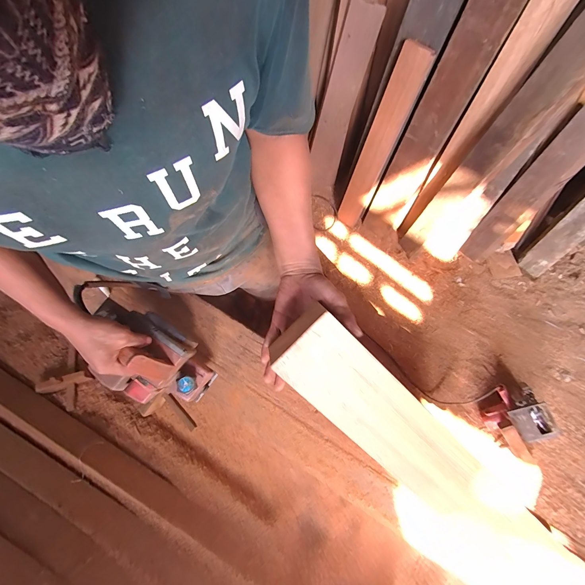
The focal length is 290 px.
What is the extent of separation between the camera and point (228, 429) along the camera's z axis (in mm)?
859

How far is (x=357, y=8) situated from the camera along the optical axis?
1.02m

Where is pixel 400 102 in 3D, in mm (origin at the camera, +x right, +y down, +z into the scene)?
(387, -685, 1041)

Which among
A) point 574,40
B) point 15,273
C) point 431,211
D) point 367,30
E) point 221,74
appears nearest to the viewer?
point 221,74

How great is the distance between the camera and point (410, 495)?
2.107 ft

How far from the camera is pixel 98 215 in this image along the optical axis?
0.27 m

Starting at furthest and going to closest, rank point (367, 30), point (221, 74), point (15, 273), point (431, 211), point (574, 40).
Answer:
point (431, 211) > point (367, 30) > point (574, 40) > point (15, 273) > point (221, 74)

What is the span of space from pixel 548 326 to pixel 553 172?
0.75m

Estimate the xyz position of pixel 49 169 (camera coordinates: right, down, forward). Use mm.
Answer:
(-173, -88, 206)

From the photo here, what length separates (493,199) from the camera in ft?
3.96

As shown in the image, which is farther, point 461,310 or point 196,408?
point 461,310

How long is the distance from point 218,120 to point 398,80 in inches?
41.37

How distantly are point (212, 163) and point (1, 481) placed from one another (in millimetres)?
944

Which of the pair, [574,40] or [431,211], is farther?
[431,211]

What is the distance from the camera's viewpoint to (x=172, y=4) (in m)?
0.17

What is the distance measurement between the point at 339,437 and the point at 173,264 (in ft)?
1.73

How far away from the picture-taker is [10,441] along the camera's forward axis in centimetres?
75.6

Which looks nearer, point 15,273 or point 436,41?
point 15,273

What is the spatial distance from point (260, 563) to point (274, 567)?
0.123 ft

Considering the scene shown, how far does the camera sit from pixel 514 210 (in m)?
1.18

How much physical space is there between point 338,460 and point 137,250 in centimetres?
60.5

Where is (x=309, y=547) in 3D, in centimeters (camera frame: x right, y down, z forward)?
(4.7, 70.7, 79.9)

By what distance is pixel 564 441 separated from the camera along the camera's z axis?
1278mm
